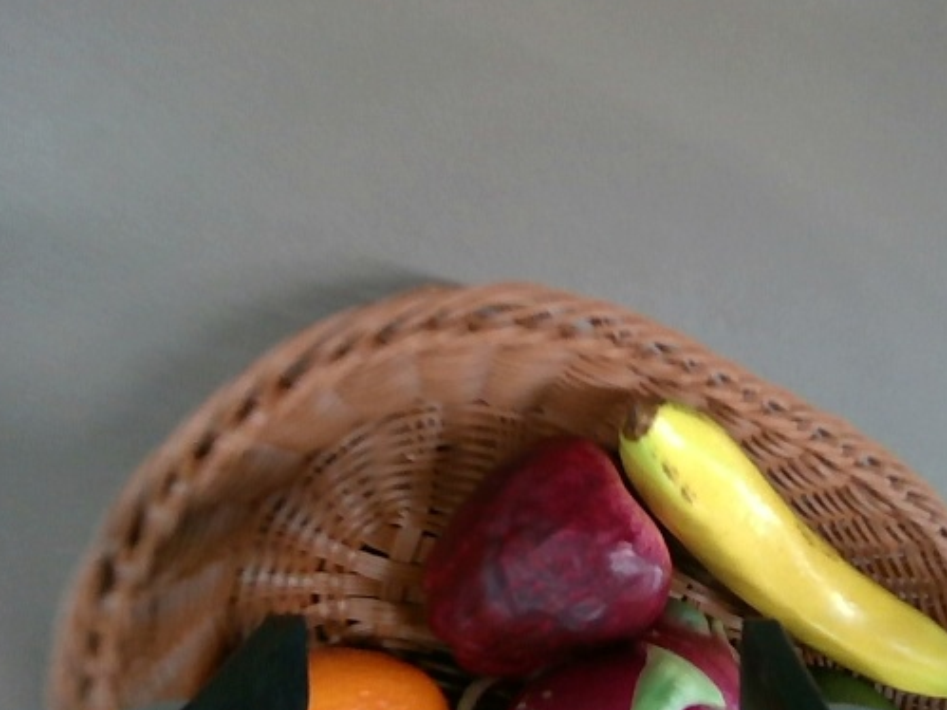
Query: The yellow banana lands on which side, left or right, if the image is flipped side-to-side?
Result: Left
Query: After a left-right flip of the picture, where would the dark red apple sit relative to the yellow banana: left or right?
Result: Right
